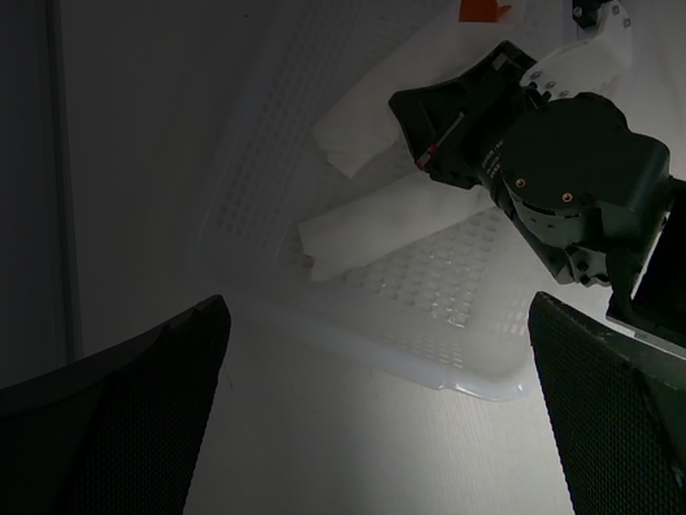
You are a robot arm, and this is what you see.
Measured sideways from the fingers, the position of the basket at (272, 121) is seventy-five millimetres left.
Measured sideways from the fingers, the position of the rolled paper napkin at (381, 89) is nine millimetres right.
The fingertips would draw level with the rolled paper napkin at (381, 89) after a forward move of two hundred seventy-two millimetres.
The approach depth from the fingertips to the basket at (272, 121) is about two hundred forty-three millimetres.
